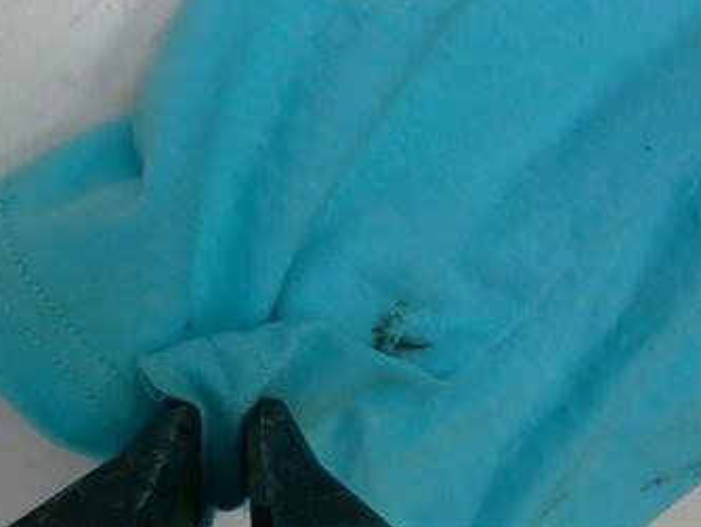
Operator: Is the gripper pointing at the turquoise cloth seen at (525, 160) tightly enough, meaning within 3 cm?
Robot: No
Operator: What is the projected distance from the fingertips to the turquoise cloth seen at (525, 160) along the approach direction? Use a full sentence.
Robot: Along the tool axis, the turquoise cloth seen at (525, 160) sits beyond the tool tip by 1.8 in.
